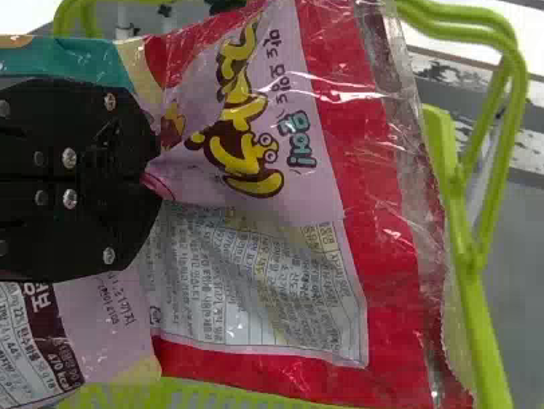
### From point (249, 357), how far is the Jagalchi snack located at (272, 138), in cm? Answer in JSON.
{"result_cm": 7.1}

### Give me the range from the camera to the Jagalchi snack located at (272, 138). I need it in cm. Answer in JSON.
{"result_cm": 15.8}

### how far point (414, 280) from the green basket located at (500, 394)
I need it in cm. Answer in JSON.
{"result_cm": 15.6}

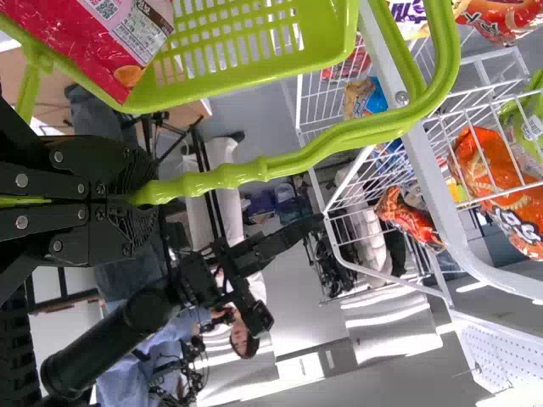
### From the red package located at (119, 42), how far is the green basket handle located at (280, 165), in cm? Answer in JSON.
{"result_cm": 14.6}

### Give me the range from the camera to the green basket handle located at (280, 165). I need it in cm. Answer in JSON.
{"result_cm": 16.2}

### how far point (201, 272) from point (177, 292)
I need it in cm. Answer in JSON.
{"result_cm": 5.1}

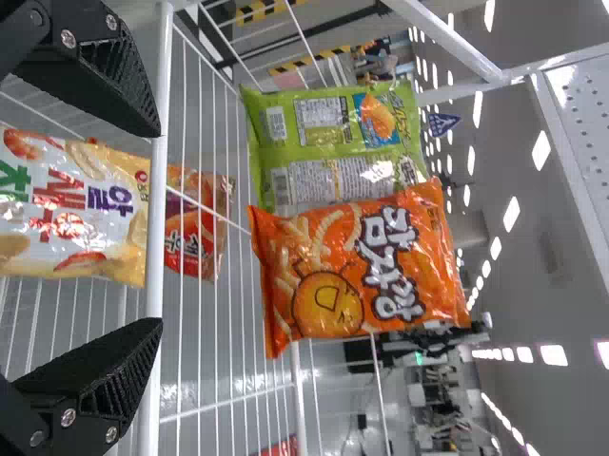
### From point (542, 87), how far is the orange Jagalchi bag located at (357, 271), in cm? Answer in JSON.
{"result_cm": 32.3}

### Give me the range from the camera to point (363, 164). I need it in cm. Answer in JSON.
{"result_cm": 45.8}

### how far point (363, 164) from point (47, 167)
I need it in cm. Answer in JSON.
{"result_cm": 36.0}

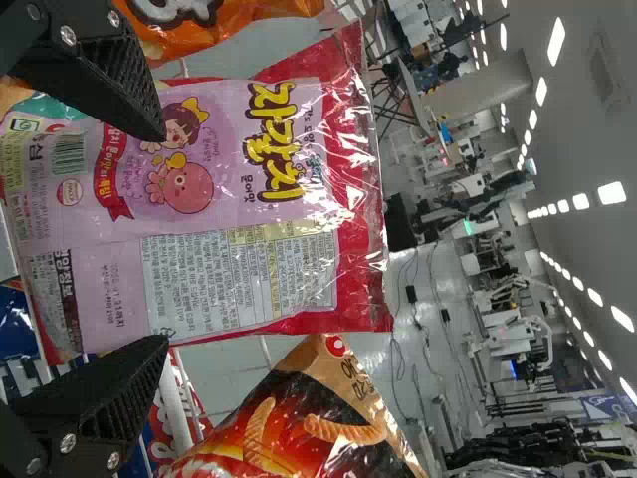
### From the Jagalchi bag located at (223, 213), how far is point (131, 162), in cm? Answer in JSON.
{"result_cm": 5.5}

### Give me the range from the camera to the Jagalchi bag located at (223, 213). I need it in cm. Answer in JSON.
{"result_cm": 21.0}

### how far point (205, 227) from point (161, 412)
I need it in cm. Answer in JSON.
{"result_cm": 18.2}

